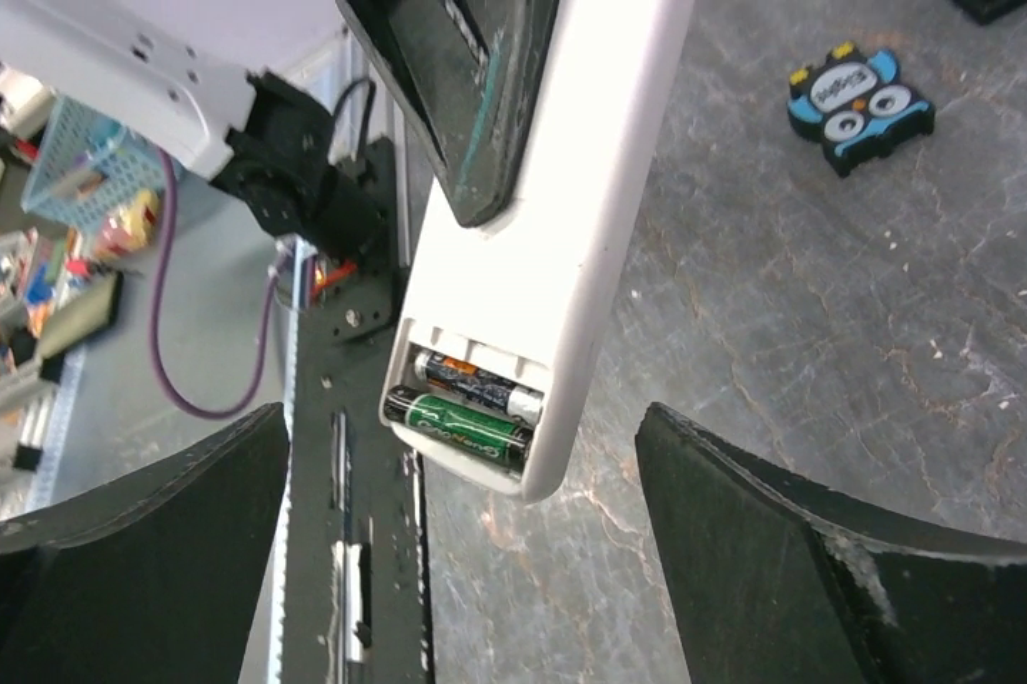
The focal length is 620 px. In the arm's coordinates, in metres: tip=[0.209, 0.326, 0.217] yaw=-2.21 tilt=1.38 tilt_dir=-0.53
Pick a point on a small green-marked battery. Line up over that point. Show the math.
Small green-marked battery: pixel (452, 423)
Spot straight below the gripper: (462, 413)
Gap right in the picture ≈ -0.002 m
Gap up in the picture ≈ -0.003 m
Picture right, in the arm's axes = (cos(yaw), sin(yaw)) = (cos(-2.21), sin(-2.21)) = (-0.597, -0.803)
Picture up, in the arm's axes = (-sin(yaw), cos(yaw)) = (0.803, -0.597)
Move = gap right × picture right + gap up × picture up = -0.002 × (-0.597, -0.803) + (-0.003) × (0.803, -0.597) = (-0.001, 0.003) m
Target = tip + move = (0.209, 0.326) + (-0.001, 0.003) = (0.208, 0.329) m
Distance to move = √((-0.001)² + 0.003²) = 0.003 m
Lined up already (within 0.02 m)? 0.003 < 0.02, so yes
